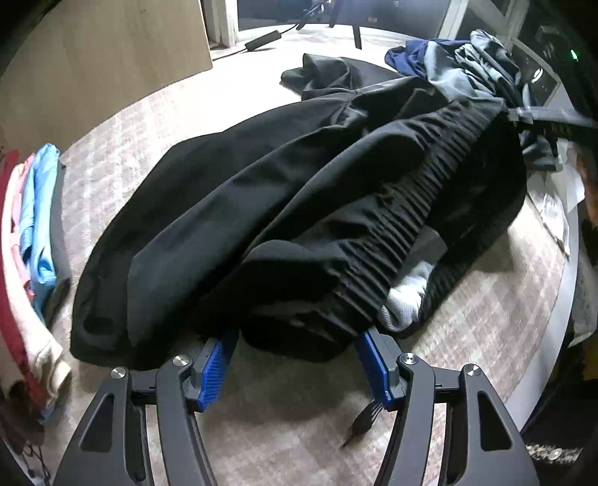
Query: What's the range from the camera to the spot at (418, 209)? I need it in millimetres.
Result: Depth: 103 mm.
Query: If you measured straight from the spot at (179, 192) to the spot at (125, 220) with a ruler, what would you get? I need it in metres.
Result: That's roughly 0.046 m.
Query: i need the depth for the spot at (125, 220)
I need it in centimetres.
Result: Roughly 12.9 cm from the viewpoint.
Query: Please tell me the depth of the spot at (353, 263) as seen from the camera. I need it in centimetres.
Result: Around 9.4 cm.
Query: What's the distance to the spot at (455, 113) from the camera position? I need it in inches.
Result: About 4.4 in from the camera.
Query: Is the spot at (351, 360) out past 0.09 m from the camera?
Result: Yes
